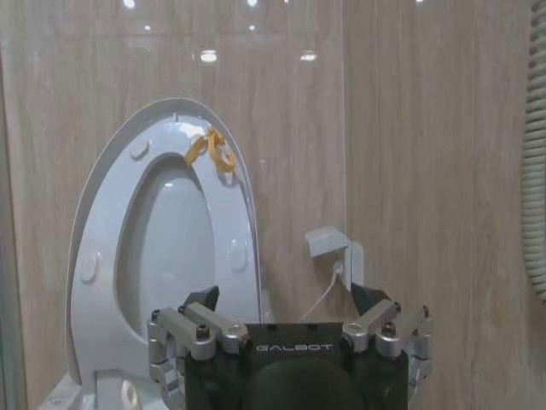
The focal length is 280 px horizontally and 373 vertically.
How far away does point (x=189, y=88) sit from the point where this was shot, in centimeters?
approximately 87.5 cm
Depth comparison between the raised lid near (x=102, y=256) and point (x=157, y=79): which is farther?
point (x=157, y=79)
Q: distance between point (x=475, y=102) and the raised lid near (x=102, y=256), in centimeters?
approximately 67.1 cm
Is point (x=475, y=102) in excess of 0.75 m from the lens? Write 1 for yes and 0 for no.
0
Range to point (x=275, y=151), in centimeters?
approximately 90.1 cm
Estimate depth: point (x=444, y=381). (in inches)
approximately 17.4 in
